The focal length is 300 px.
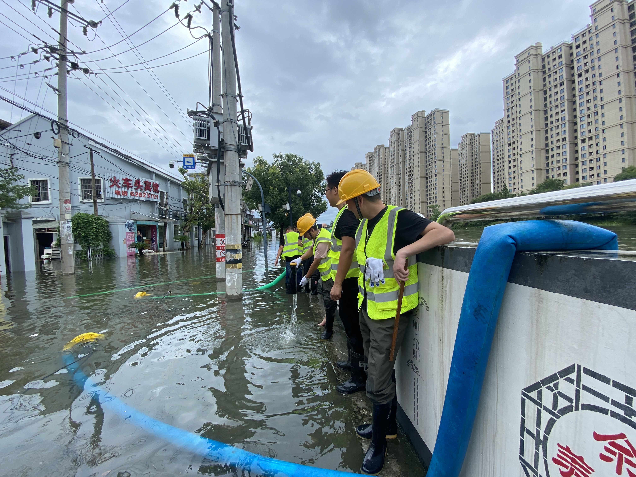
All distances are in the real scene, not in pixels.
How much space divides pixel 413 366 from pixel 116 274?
14.4 metres

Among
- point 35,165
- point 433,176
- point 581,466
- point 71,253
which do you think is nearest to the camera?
point 581,466

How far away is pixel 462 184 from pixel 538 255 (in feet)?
268

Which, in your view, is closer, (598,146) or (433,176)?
(598,146)

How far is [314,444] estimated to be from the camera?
2178 mm

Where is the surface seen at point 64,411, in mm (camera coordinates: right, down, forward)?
(-2283, 1554, 2666)

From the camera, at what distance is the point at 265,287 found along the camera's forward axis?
824 centimetres

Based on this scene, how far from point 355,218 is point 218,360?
2.48 meters

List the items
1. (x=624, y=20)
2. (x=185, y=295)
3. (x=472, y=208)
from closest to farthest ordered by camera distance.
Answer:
(x=472, y=208) < (x=185, y=295) < (x=624, y=20)

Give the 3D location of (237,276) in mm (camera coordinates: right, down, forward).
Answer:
(-1843, 874, 6766)

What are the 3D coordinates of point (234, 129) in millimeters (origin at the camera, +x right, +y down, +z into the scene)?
(-1897, -2472, 6742)

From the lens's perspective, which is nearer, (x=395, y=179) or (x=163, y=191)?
(x=163, y=191)

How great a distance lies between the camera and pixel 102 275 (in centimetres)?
1264

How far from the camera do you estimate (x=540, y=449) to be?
1061 millimetres

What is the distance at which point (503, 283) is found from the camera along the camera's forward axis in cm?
116

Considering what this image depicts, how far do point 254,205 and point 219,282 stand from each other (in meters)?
17.5

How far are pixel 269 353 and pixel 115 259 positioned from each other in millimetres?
22634

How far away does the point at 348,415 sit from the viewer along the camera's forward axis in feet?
8.23

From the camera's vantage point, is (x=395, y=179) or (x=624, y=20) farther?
(x=395, y=179)

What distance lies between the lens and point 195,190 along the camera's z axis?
3011cm

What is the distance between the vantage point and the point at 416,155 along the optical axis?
201ft

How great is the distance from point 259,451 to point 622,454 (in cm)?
203

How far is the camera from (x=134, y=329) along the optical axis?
503cm
